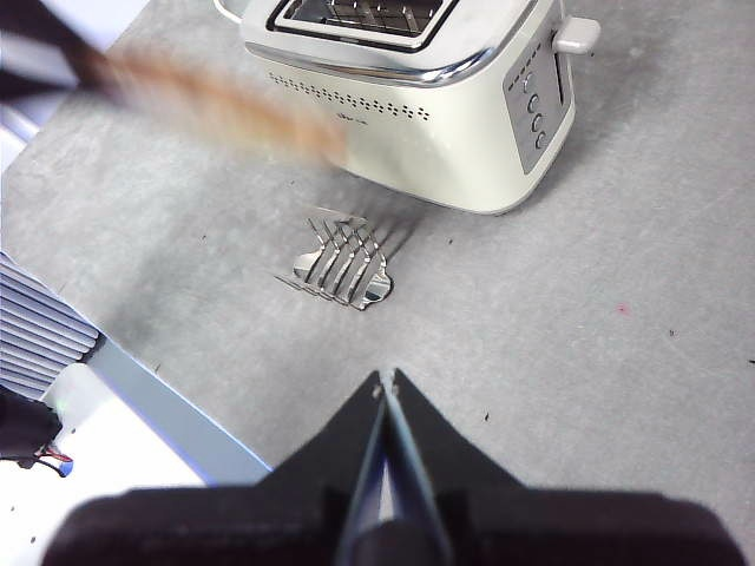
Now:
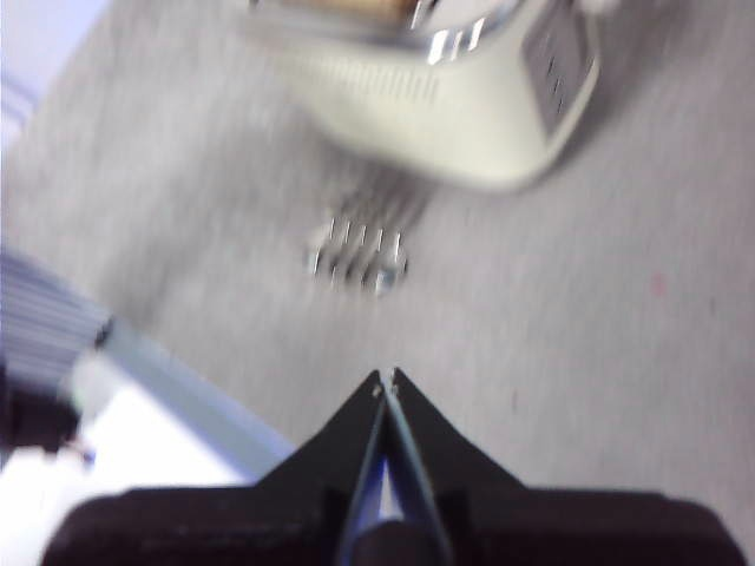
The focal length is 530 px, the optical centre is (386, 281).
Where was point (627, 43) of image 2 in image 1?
[602, 92]
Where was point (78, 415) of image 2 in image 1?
[57, 428]
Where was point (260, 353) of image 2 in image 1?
[244, 367]
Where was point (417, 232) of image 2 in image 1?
[402, 257]
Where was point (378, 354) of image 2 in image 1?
[360, 371]
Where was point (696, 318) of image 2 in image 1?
[660, 344]
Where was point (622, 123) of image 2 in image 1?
[596, 163]
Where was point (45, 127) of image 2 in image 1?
[51, 148]
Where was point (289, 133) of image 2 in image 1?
[286, 162]
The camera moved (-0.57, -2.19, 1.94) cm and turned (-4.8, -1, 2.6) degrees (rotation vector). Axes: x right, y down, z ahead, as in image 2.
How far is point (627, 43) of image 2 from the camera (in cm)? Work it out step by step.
Same point in image 1: (602, 92)
Lens distortion: small
Without the rotation = (602, 92) rotated by (4.8, 1, -2.6) degrees = (611, 28)
Parallax in x = 611 - 627 = -16 px
Pixels from centre = 611 - 386 = 225 px
Depth = (focal length · move right - pixels from centre · move ahead) / parallax = (530 · (-0.57) - 225 · 1.94) / (-16) = (-302.1 - 436.5) / (-16) = -738.6 / (-16) = 46.2 cm
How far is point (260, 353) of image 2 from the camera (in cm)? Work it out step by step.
Same point in image 1: (244, 367)
Lens distortion: small
Without the rotation = (244, 367) rotated by (4.8, 1, -2.6) degrees = (258, 328)
Parallax in y = 328 - 353 = -25 px
Pixels from centre = 328 - 281 = 47 px
Depth = (focal length · move down - pixels from centre · move ahead) / parallax = (530 · (-2.19) - 47 · 1.94) / (-25) = (-1160.7 - 91.18) / (-25) = -1251.88 / (-25) = 50.1 cm
